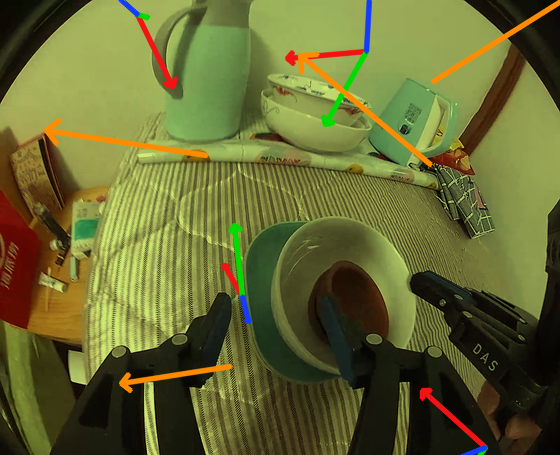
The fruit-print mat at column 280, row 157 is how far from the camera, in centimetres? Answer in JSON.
{"answer_cm": 28.7}

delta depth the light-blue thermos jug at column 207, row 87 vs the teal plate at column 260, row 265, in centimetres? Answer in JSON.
{"answer_cm": 5.2}

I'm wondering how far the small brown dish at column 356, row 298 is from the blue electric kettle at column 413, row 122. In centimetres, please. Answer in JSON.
{"answer_cm": 39.8}

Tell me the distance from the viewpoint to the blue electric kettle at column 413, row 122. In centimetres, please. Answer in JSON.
{"answer_cm": 32.2}

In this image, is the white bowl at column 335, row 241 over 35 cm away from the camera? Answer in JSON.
{"answer": false}

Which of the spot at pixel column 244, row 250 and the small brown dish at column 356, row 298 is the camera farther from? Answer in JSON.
{"answer": "spot at pixel column 244, row 250"}

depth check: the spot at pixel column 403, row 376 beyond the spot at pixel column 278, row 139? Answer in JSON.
{"answer": false}

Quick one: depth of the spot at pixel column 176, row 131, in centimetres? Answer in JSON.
{"answer_cm": 26.8}

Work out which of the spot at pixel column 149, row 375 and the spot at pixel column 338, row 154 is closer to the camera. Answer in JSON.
{"answer": "spot at pixel column 149, row 375"}

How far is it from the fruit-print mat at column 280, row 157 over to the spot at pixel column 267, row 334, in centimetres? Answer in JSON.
{"answer_cm": 23.6}

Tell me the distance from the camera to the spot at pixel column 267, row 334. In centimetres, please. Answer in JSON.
{"answer_cm": 13.9}

